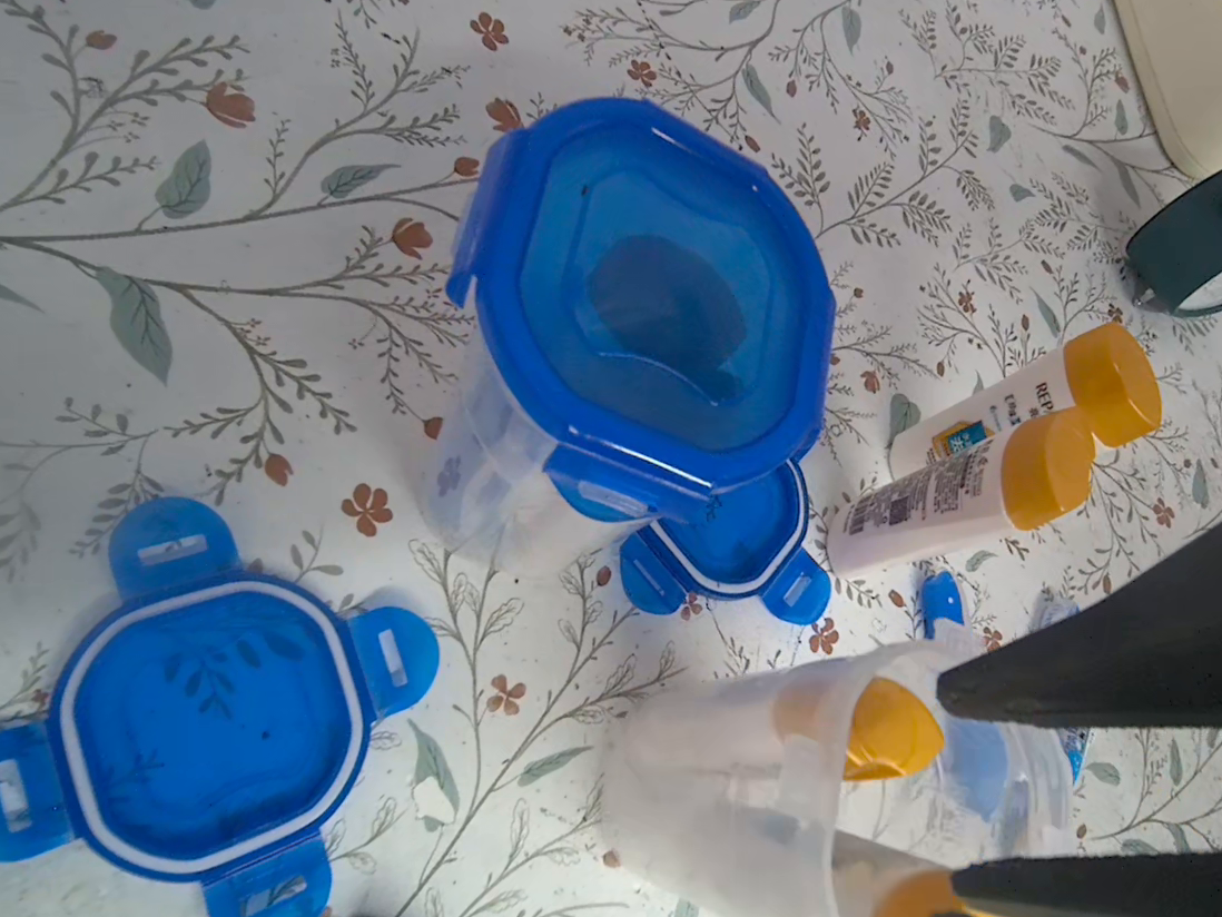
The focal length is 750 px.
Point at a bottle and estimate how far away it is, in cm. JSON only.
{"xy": [1015, 481], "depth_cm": 25.2}
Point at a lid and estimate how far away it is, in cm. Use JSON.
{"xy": [637, 254], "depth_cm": 17.3}
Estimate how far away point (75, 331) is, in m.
0.236
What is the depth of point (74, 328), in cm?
23.6
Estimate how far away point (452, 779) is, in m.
0.253
